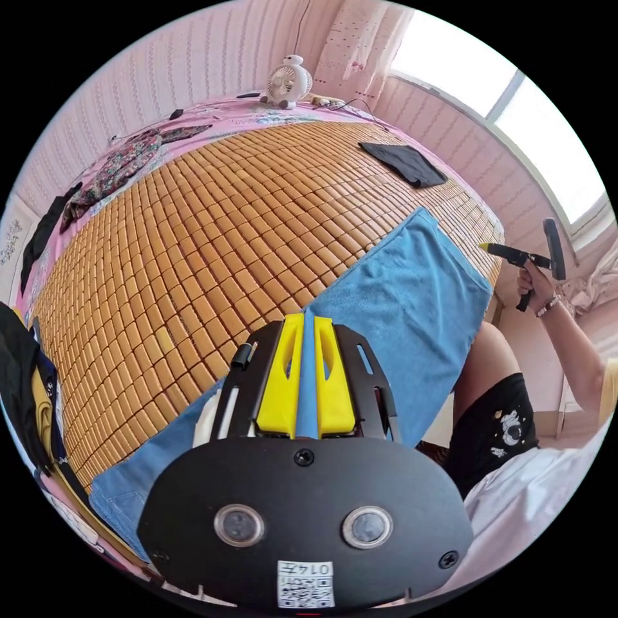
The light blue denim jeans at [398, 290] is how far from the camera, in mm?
279 millimetres.
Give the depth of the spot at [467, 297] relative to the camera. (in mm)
307 millimetres.
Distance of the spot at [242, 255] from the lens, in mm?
269 millimetres.
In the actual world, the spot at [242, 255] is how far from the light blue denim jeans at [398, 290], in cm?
26.1 centimetres.
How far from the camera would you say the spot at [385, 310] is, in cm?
26.3 centimetres.
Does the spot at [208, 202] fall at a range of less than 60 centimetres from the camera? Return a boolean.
True
